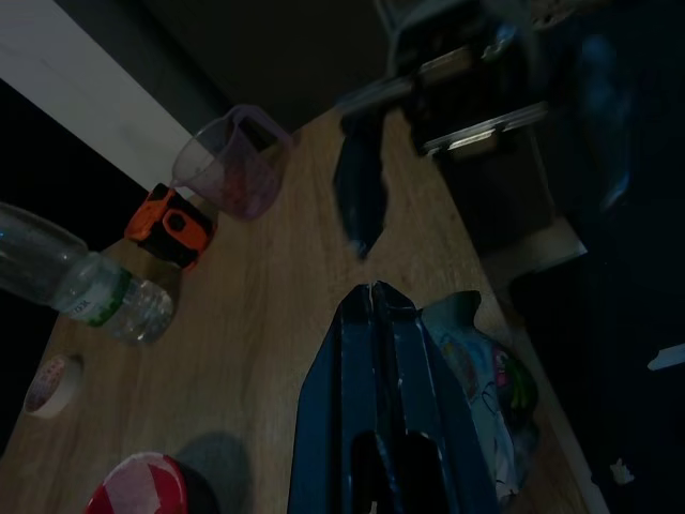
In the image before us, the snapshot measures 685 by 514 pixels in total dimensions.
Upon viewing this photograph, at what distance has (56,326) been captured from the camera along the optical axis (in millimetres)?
674

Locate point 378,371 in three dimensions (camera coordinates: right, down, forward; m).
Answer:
(0.005, 0.020, 0.075)

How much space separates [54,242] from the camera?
16.98 inches

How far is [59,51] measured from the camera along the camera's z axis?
56.2 centimetres

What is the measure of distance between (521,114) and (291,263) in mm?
329

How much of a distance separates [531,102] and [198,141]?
1.542 ft

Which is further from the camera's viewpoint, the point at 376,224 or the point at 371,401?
the point at 376,224

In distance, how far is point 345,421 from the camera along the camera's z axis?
0.068m

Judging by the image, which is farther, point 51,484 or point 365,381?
point 51,484

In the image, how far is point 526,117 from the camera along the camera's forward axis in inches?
6.43

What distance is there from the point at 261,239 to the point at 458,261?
25.0 cm

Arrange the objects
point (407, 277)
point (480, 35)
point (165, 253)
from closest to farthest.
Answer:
point (480, 35), point (407, 277), point (165, 253)

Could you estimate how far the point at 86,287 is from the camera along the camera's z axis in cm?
44.5

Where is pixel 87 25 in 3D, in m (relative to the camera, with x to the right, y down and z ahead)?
(-0.334, -0.289, 0.556)

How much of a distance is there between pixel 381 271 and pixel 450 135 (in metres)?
0.227

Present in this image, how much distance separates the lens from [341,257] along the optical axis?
427 millimetres

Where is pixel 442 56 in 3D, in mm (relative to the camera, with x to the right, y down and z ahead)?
(34, -71, 160)

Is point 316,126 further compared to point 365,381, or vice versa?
point 316,126

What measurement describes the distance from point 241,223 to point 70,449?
320mm

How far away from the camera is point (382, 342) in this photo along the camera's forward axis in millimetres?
80

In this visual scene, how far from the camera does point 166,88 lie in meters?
0.653

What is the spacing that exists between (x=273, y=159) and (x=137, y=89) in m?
0.214

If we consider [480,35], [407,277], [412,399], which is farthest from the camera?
[407,277]
